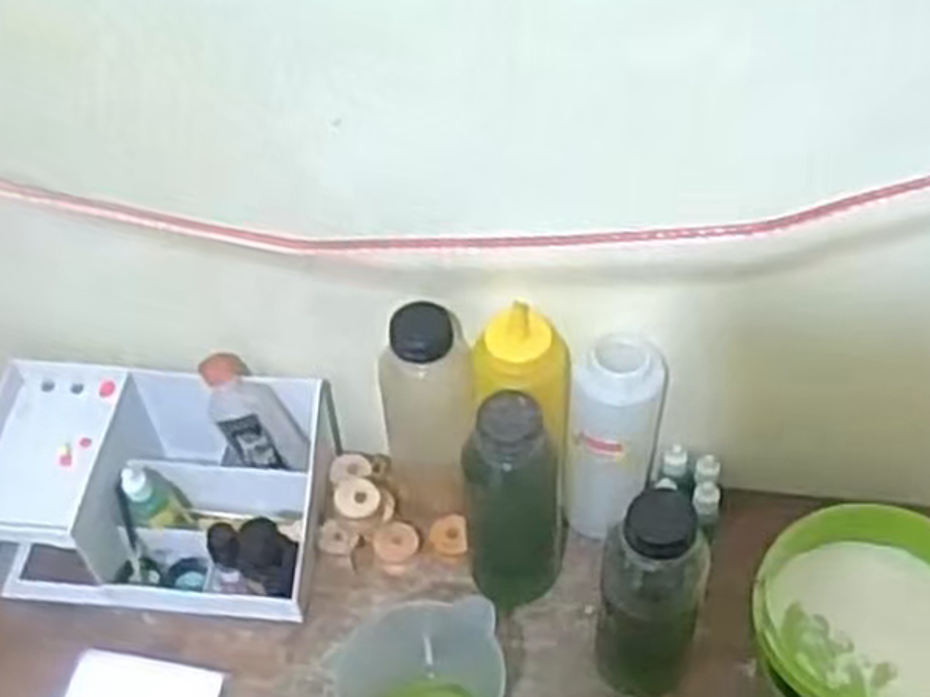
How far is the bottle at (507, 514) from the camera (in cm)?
77.9
